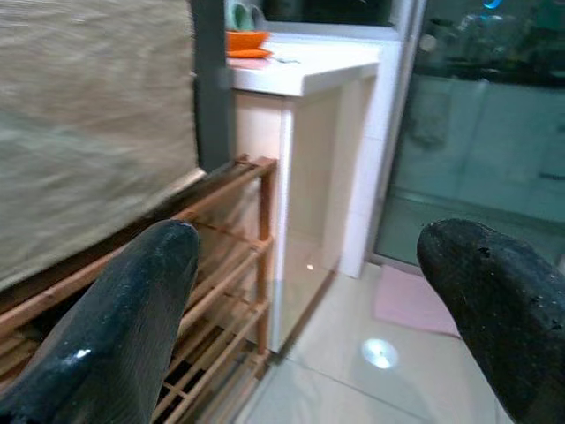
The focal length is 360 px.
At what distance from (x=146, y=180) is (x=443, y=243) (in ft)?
1.243

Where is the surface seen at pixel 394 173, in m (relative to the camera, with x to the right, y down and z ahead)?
(0.392, -0.123, 1.237)

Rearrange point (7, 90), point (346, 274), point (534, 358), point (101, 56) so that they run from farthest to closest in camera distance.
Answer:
point (346, 274) → point (101, 56) → point (7, 90) → point (534, 358)

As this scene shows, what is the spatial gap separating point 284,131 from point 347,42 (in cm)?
51.1

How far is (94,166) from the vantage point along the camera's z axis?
34.3cm

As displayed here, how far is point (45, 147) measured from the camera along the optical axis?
0.298m

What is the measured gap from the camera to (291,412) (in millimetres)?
851

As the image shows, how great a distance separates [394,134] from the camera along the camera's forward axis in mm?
1126

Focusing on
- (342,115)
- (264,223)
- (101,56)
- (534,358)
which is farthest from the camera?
(342,115)

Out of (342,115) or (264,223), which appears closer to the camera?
(264,223)

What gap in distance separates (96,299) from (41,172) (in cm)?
29.7

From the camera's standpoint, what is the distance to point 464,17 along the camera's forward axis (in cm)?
98.5

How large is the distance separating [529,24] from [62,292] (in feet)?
3.951

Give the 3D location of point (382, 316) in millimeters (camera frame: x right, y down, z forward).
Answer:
(316, 341, 1110)

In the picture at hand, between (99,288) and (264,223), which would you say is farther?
(264,223)

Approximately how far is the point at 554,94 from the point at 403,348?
0.824 metres

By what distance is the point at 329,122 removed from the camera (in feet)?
2.681

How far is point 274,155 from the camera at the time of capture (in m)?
0.688

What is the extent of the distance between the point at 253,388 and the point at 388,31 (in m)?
1.011

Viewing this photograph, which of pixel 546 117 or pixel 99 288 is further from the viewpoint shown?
pixel 546 117

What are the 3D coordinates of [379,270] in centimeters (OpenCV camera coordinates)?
(36.2, 23.2, 131.9)

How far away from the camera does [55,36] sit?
0.286 meters

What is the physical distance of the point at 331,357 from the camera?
3.196 ft
